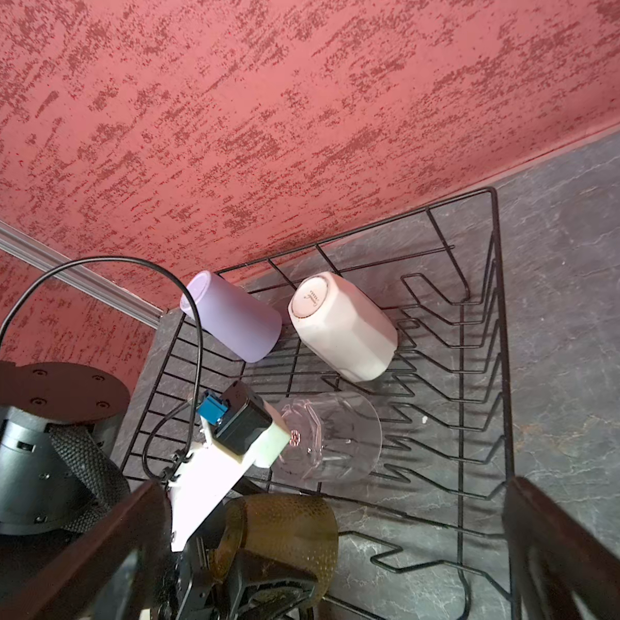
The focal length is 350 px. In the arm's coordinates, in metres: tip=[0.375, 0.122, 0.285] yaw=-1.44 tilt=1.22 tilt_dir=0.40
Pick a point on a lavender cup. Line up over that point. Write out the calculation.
Lavender cup: pixel (232, 316)
Spot straight below the gripper: (533, 558)
Gap right in the picture ≈ -0.269 m
Gap up in the picture ≈ 0.261 m
Picture right, in the arm's axes = (cos(yaw), sin(yaw)) = (cos(-1.44), sin(-1.44)) = (0.130, -0.991)
Picture up, in the arm's axes = (-sin(yaw), cos(yaw)) = (0.991, 0.130)
Move = gap right * picture right + gap up * picture up = -0.269 * (0.130, -0.991) + 0.261 * (0.991, 0.130) = (0.224, 0.301) m
New position = tip + move = (0.375, 0.122) + (0.224, 0.301) = (0.599, 0.423) m
Distance to move = sqrt(0.224^2 + 0.301^2) = 0.375 m
Lined up before the move (within 0.02 m)? 0.375 >= 0.02, so no
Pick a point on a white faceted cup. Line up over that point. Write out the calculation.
White faceted cup: pixel (343, 326)
Spot straight below the gripper: (533, 558)
Gap right in the picture ≈ -0.088 m
Gap up in the picture ≈ 0.172 m
Picture right, in the arm's axes = (cos(yaw), sin(yaw)) = (cos(-1.44), sin(-1.44)) = (0.130, -0.991)
Picture up, in the arm's axes = (-sin(yaw), cos(yaw)) = (0.991, 0.130)
Move = gap right * picture right + gap up * picture up = -0.088 * (0.130, -0.991) + 0.172 * (0.991, 0.130) = (0.159, 0.110) m
New position = tip + move = (0.375, 0.122) + (0.159, 0.110) = (0.534, 0.232) m
Distance to move = sqrt(0.159^2 + 0.110^2) = 0.193 m
Lined up before the move (within 0.02 m)? 0.193 >= 0.02, so no
